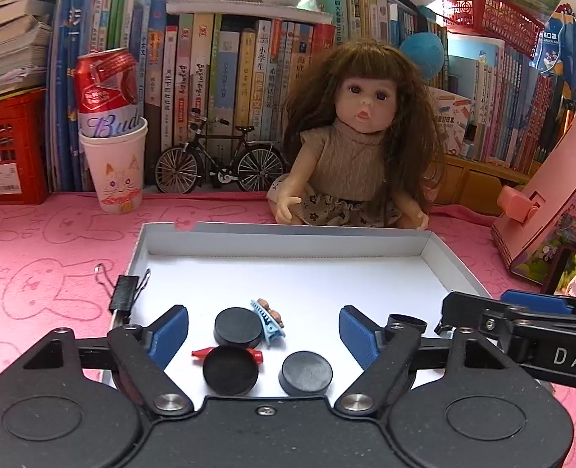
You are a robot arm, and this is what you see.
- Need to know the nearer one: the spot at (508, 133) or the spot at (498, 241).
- Out of the spot at (508, 133) and the spot at (498, 241), closest to the camera is the spot at (498, 241).
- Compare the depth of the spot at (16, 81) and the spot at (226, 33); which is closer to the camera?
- Looking at the spot at (16, 81) and the spot at (226, 33), the camera sits closer to the spot at (16, 81).
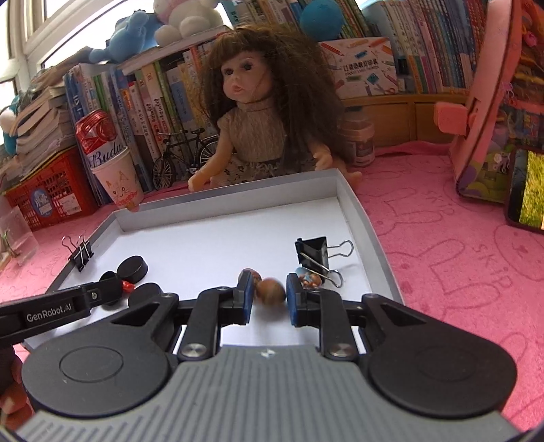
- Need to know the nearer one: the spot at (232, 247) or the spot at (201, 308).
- Out of the spot at (232, 247) and the spot at (201, 308), closest to the camera is the spot at (201, 308).
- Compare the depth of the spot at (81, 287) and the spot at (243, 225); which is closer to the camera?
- Looking at the spot at (81, 287) and the spot at (243, 225), the camera sits closer to the spot at (81, 287).
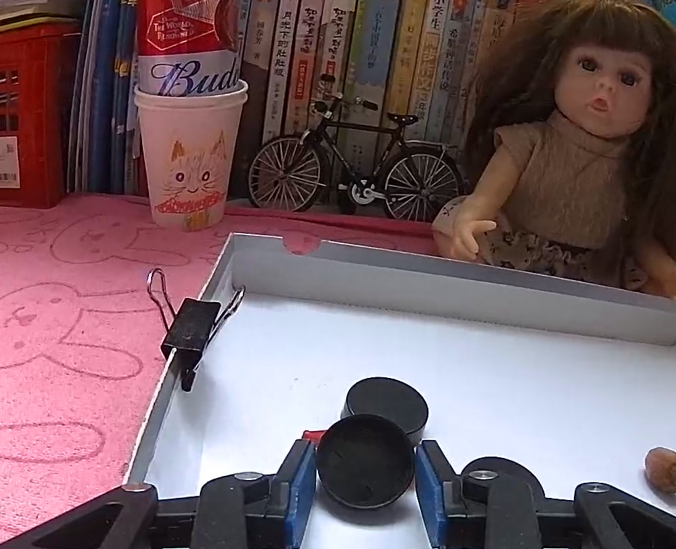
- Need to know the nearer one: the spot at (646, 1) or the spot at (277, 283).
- Out of the spot at (646, 1) and the spot at (277, 283), closest to the camera is the spot at (277, 283).
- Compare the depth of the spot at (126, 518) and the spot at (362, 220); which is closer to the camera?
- Looking at the spot at (126, 518) and the spot at (362, 220), the camera sits closer to the spot at (126, 518).
